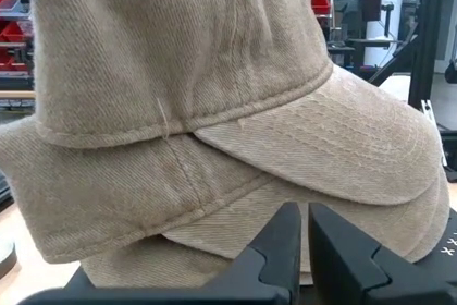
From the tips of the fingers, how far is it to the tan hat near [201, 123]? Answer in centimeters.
roughly 4.6 centimeters

